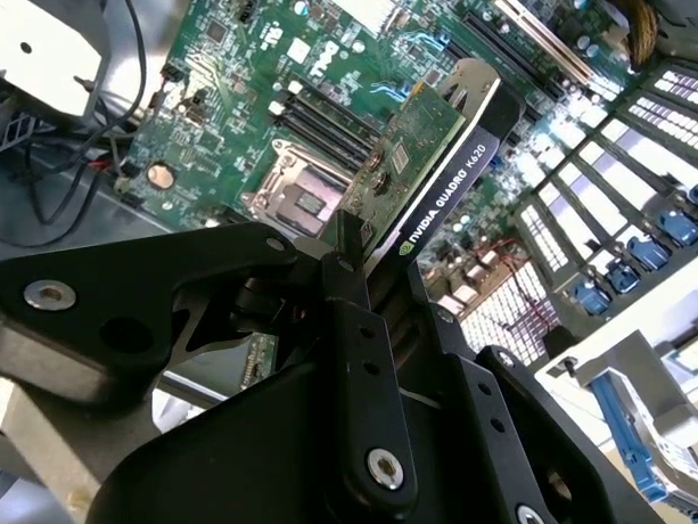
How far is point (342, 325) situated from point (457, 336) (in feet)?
0.13

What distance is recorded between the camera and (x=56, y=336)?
6.1 centimetres

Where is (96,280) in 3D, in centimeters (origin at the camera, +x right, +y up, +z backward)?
(-4.1, -0.3, -7.3)

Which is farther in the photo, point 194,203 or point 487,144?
point 194,203

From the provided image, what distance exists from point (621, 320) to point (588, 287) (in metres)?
0.03

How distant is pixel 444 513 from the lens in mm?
67

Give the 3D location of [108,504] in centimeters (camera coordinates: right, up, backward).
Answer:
(-2.7, -2.8, -5.1)

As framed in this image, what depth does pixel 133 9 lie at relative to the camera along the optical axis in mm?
281

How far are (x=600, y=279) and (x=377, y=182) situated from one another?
7.79 inches

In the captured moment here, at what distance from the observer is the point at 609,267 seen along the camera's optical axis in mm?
273

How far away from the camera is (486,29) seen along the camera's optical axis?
297mm

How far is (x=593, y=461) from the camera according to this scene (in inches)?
3.36

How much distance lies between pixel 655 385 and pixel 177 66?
45.4 centimetres

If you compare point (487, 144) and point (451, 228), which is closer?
point (487, 144)

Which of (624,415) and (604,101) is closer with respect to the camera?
(604,101)

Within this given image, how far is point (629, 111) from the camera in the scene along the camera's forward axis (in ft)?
1.03

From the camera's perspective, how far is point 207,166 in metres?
0.36

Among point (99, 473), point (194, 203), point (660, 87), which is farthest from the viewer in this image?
point (194, 203)

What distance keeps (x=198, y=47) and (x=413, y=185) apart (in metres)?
0.26

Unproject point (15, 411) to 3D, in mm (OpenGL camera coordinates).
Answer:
(-47, -21, -63)

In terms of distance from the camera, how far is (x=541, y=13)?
0.963 feet

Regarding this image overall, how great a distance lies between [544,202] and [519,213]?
0.02 meters

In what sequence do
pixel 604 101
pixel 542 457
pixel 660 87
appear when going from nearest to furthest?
pixel 542 457 < pixel 660 87 < pixel 604 101
